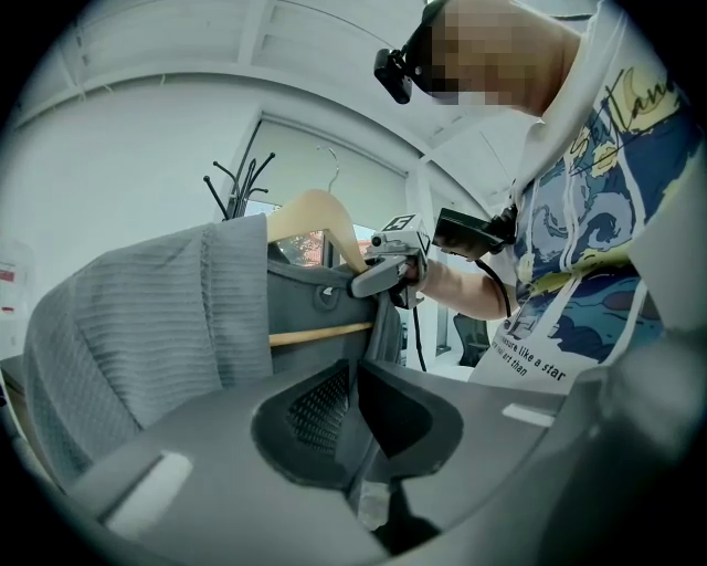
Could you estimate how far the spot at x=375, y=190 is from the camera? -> 1368 mm from the camera.
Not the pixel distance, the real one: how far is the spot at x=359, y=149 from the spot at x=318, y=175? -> My estimate is 538 mm.
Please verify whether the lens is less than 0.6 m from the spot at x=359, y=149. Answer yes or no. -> No.
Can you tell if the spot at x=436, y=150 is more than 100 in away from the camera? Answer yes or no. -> No.
